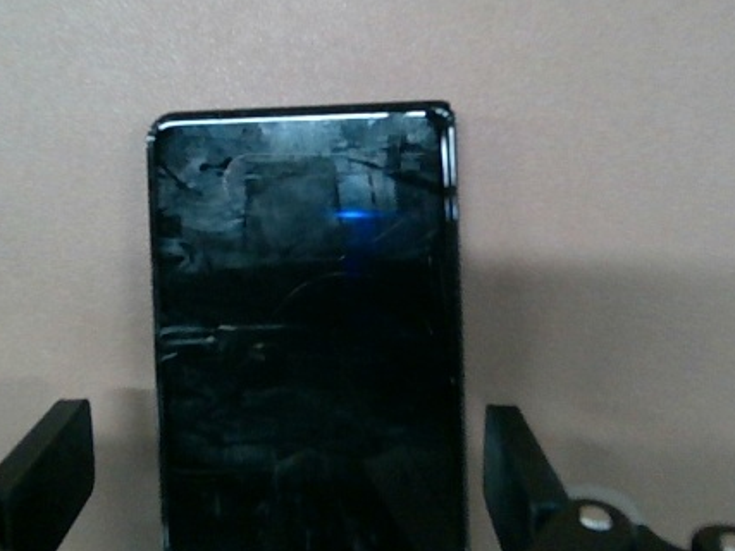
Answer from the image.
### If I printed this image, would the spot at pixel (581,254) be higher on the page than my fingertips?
yes

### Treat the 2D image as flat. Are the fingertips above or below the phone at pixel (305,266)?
below

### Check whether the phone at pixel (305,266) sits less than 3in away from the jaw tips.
yes

